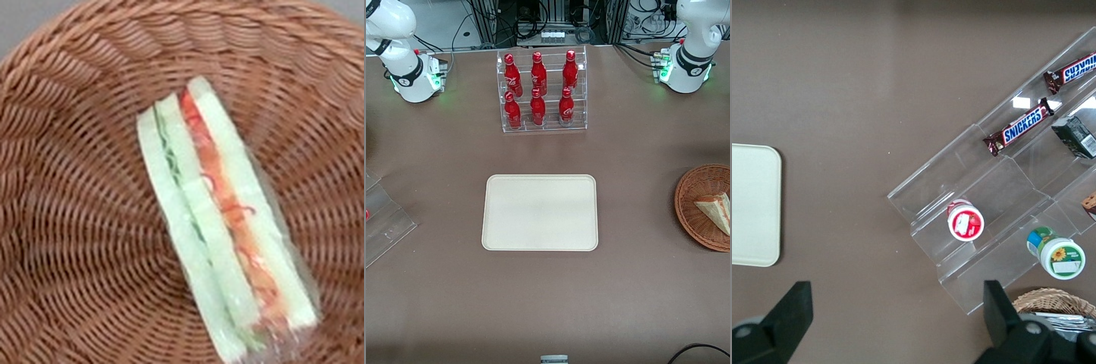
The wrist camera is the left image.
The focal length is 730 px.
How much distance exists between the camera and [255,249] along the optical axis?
33.4 cm

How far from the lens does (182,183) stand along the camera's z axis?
364 millimetres

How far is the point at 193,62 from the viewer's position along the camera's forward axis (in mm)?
410

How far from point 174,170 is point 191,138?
1.9 centimetres

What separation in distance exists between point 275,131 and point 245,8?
80mm

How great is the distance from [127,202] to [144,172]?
23 millimetres

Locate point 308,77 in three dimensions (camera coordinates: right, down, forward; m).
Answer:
(0.070, -0.057, 0.401)

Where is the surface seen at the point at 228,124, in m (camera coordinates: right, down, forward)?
(0.023, -0.029, 0.369)

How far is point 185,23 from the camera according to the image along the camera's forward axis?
0.38 meters

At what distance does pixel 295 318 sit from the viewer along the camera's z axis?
1.048 ft

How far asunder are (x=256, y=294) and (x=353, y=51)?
129 mm

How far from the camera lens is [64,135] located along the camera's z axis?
1.394ft

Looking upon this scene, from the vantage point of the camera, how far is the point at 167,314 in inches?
17.44

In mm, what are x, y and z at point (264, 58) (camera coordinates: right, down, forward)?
(45, -68, 405)

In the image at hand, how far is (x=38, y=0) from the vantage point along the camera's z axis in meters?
0.42

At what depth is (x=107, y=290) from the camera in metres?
0.44

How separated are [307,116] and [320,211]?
2.21 inches
